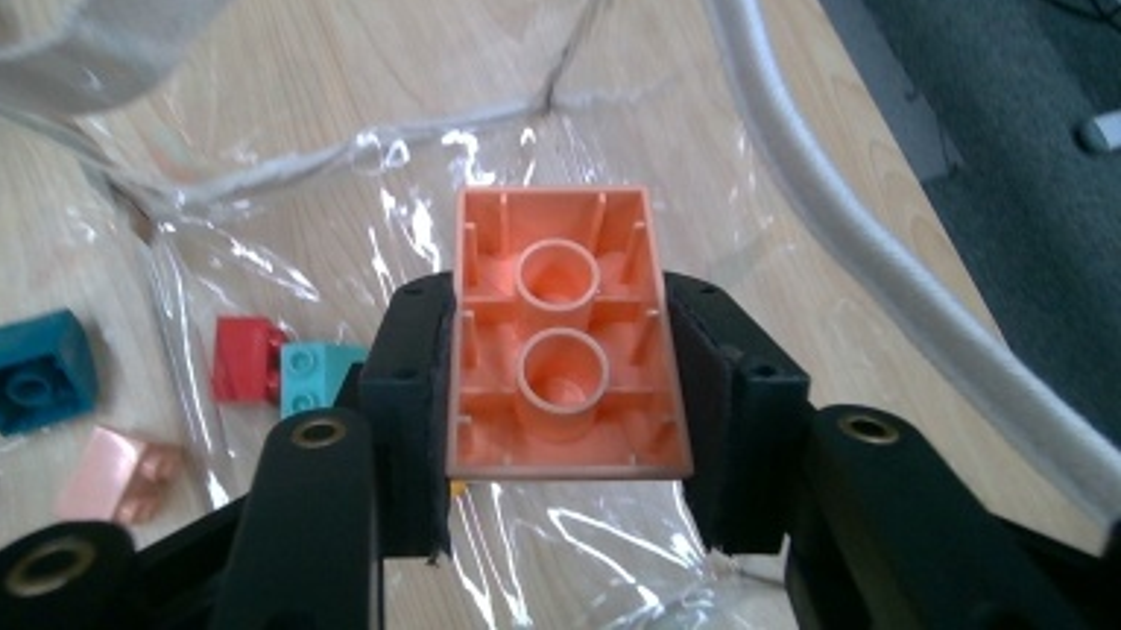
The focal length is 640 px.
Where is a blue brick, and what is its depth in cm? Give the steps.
Position in the image: (27, 373)
Opposite edges: (14, 323), (40, 425)
Size in the image = √((40 - 14)² + (425 - 323)²) = 105 px
True size ≈ 3.9 cm
Distance from the camera = focal length × true size / size in the image = 640 × 3.9 / 105 = 23.8 cm
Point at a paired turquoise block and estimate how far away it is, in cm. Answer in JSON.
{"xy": [317, 361], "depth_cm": 23.8}
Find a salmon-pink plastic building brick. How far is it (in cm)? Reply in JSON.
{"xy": [563, 385], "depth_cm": 9.3}
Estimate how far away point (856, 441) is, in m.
0.07
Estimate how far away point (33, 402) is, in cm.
23.3
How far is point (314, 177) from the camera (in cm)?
28.9
